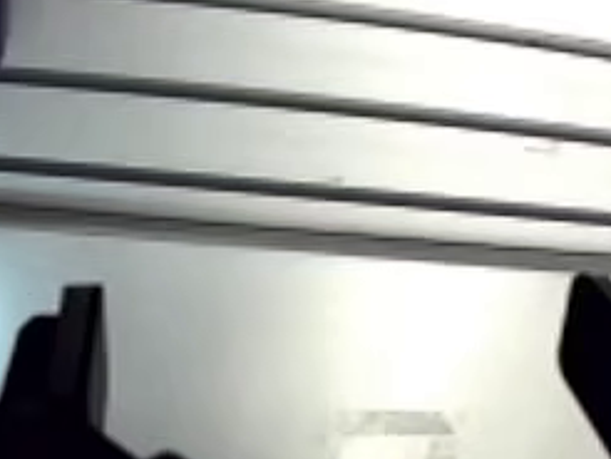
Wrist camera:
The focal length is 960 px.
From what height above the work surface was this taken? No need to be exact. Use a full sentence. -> The lens's height over the work surface is 456mm.
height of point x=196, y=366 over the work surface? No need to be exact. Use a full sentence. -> Relative to the work surface, the height of point x=196, y=366 is 0mm.
